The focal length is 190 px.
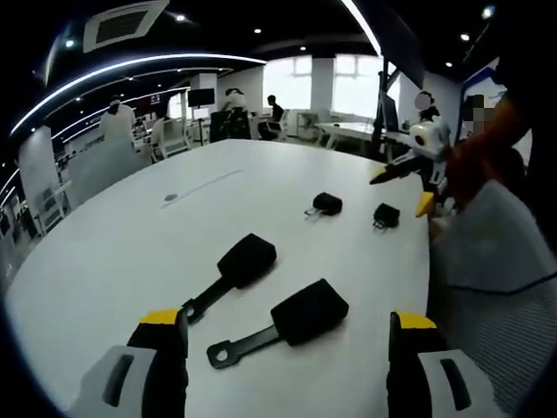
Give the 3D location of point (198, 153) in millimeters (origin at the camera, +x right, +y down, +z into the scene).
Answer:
(-379, -265, 811)

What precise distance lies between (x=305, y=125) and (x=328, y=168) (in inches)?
158.02

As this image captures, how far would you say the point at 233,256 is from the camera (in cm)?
23.3

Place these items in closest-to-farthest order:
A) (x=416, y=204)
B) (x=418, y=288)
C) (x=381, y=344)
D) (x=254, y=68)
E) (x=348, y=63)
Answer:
(x=381, y=344) < (x=418, y=288) < (x=416, y=204) < (x=348, y=63) < (x=254, y=68)

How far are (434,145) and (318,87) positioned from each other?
15.717ft

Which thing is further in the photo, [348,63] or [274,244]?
[348,63]

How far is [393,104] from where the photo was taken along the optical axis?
2.927 ft

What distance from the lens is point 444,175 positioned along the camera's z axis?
0.797 feet

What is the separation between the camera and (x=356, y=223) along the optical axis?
0.34 meters

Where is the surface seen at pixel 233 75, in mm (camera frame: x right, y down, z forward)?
(-1574, -4573, 5127)

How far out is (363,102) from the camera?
3.55 meters

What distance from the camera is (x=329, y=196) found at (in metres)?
0.37

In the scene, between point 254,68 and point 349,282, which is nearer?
point 349,282

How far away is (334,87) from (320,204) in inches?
185.19

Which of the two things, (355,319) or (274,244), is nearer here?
(355,319)

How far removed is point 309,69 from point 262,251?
5.25m

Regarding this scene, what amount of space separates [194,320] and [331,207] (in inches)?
11.91

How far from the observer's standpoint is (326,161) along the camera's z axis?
66.3 centimetres

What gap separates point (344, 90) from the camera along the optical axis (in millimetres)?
3689

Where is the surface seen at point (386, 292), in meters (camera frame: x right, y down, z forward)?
(0.143, 0.110, 0.203)

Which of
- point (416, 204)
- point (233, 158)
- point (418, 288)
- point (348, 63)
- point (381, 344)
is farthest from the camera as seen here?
point (348, 63)

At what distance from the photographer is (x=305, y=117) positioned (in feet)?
13.31

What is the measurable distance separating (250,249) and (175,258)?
0.13 meters
